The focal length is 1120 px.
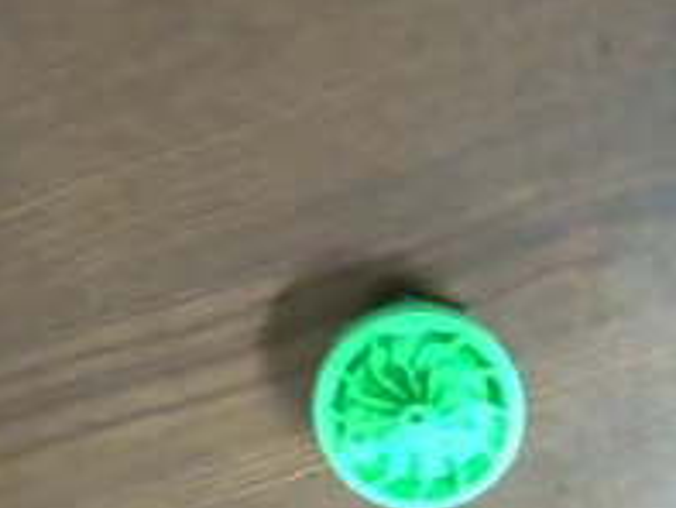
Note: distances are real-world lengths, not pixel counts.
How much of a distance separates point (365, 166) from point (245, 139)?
34 mm

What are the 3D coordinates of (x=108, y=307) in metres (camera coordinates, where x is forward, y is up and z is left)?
(0.310, -0.015, 0.064)

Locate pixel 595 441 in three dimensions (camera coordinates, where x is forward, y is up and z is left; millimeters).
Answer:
(307, -50, -69)

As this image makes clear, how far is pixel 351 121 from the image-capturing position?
30.1 centimetres

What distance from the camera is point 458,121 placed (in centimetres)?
30.0

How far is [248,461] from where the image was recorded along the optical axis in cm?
31.3

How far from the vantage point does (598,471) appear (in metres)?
0.308

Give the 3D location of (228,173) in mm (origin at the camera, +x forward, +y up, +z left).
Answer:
(304, 22, 30)

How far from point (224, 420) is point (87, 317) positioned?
48mm

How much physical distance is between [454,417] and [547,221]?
6.0 centimetres

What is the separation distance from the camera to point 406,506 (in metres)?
0.286

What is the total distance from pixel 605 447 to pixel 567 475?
0.013m

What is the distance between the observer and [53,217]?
1.011ft

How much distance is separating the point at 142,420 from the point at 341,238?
0.076 metres

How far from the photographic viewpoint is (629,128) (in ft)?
0.976

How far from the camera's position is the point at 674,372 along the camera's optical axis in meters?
0.304

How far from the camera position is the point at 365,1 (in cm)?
29.7

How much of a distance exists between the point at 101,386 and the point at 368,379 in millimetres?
80
